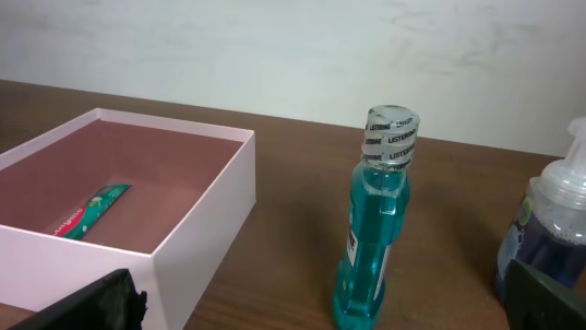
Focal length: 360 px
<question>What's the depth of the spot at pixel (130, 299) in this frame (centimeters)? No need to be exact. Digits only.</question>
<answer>9</answer>
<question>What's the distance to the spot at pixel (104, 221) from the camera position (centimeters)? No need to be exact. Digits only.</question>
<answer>38</answer>
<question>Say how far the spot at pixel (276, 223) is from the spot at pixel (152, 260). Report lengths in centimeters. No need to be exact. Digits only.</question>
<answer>19</answer>
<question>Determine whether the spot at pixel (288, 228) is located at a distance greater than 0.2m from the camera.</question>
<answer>Yes</answer>
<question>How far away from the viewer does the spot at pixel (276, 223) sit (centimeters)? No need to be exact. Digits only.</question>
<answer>39</answer>
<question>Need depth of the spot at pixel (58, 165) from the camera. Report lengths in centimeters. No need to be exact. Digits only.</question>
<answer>37</answer>
